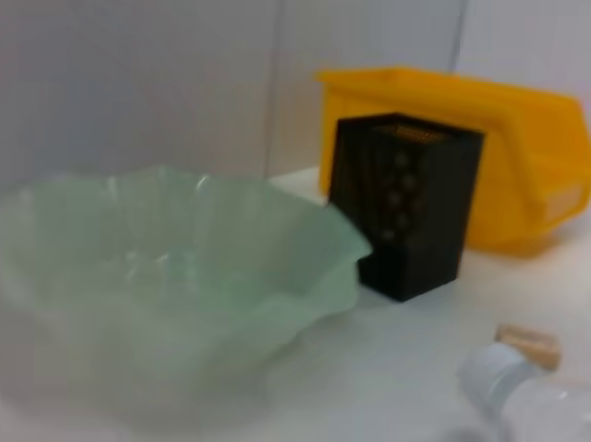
Could a parallel gripper set to 0.04 m close around the pen holder? True or false?
false
What's nearer the camera in this picture, the eraser or the plate?
Out of the eraser and the plate, closest to the camera is the eraser.
What's the range from the camera to the yellow bin in meters?
From the lens, the yellow bin is about 0.462 m away.
